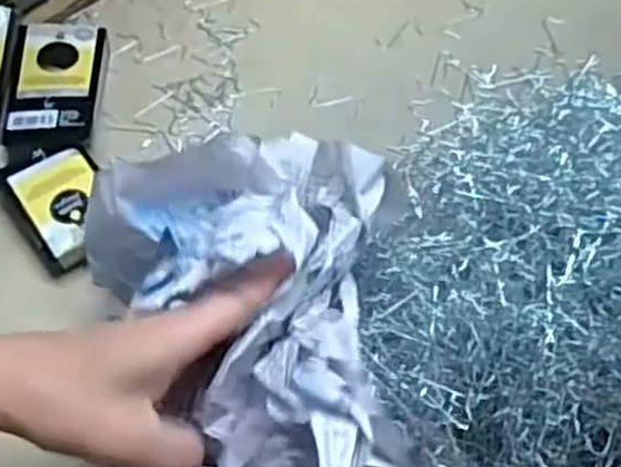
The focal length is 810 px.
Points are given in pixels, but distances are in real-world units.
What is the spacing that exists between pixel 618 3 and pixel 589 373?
32.7 centimetres

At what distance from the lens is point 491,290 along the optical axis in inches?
14.90

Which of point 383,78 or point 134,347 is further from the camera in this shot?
point 383,78

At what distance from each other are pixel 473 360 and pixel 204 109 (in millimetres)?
259

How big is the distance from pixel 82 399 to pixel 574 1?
1.469ft

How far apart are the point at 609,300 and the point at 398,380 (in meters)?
0.102

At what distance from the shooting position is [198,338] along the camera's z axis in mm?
343

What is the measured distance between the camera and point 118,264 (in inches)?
16.80

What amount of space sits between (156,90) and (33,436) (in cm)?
29.1

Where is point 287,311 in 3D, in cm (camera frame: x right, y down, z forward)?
(-1.0, 3.5, 36.0)

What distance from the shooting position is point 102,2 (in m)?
0.587

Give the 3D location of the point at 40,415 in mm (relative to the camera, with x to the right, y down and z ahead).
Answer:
(-105, 71, 310)

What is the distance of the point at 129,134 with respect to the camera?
1.734 feet

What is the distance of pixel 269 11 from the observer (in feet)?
1.919

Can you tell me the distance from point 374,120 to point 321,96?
4.1 centimetres

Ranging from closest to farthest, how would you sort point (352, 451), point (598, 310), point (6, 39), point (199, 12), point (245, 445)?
point (352, 451), point (245, 445), point (598, 310), point (6, 39), point (199, 12)

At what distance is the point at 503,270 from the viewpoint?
382 mm

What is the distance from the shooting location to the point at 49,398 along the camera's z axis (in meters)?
0.310

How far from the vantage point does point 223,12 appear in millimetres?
584

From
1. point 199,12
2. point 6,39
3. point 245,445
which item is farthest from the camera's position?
point 199,12

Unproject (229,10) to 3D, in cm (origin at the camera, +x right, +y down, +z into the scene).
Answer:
(-5.6, -15.3, 58.5)

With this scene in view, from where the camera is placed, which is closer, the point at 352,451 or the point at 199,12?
the point at 352,451
